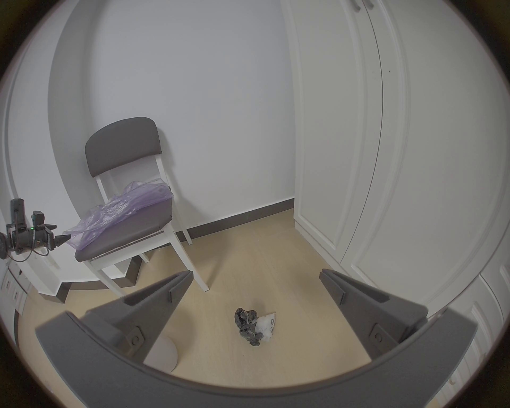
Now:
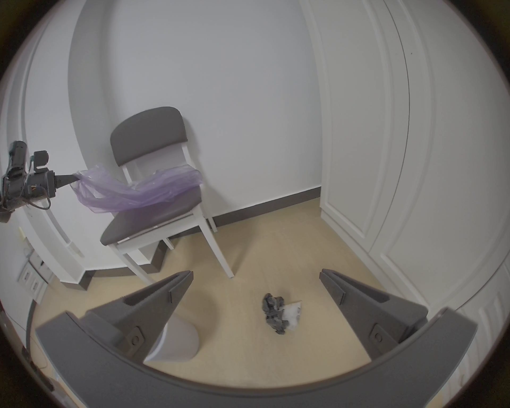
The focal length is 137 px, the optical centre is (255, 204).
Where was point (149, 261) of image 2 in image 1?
[123, 275]
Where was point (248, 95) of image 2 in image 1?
[224, 108]
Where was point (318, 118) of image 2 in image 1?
[293, 132]
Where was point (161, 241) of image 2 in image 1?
[135, 256]
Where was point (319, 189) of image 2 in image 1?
[292, 200]
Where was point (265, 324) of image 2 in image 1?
[240, 337]
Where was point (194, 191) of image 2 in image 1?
[166, 207]
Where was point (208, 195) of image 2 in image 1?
[182, 207]
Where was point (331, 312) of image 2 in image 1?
[305, 322]
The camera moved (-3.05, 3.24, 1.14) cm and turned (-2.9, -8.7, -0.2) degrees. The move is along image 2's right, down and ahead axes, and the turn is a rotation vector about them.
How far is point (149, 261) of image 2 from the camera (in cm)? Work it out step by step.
In image 1: (123, 275)
Lens distortion: too large to triangulate
Estimated depth ~ 62.6 cm
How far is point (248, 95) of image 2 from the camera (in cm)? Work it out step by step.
In image 1: (224, 108)
Lens distortion: too large to triangulate
Estimated depth ~ 58.9 cm
